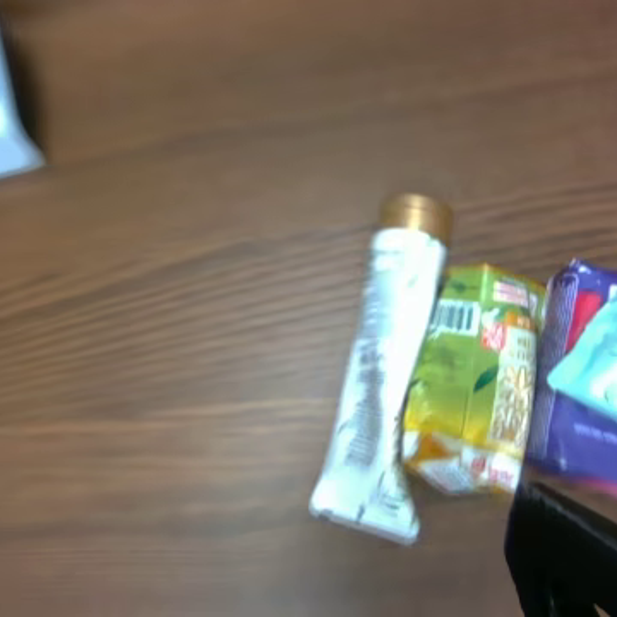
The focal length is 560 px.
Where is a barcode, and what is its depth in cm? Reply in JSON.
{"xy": [455, 317], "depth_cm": 33.9}
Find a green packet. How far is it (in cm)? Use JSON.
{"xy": [470, 391], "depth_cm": 33.0}
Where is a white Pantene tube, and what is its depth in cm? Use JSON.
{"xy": [360, 496], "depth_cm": 33.7}
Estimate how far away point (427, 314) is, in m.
0.344
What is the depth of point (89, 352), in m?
0.432
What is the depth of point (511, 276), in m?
0.332
